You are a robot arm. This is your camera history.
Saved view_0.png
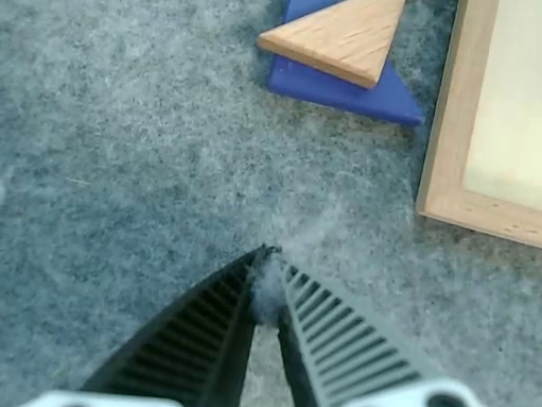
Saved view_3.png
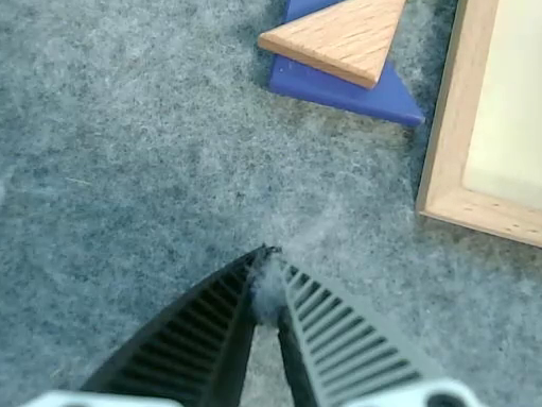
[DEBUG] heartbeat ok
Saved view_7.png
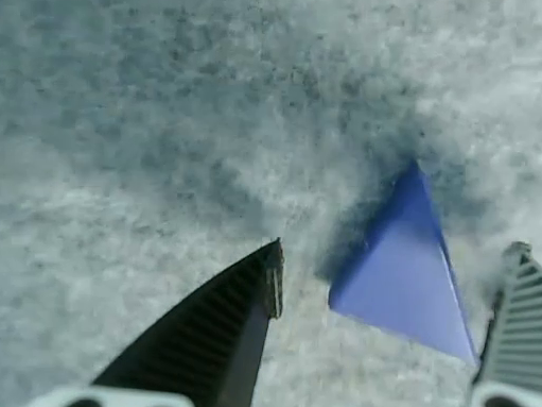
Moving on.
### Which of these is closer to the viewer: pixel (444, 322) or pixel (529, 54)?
pixel (529, 54)

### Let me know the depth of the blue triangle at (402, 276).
~121 millimeters

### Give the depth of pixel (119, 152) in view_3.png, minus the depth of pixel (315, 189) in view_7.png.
21 millimeters

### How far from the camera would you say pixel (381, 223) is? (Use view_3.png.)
~142 millimeters

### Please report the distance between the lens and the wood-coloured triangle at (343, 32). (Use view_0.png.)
~130 millimeters

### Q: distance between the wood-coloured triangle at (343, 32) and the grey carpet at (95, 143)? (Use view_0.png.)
~77 millimeters

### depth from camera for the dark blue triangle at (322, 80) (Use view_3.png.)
~135 millimeters

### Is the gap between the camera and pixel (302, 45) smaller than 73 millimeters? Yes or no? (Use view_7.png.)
no

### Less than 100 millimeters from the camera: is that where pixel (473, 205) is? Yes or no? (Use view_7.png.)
no

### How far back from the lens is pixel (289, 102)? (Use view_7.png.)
~109 millimeters

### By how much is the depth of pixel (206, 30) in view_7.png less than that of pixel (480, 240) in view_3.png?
41 millimeters

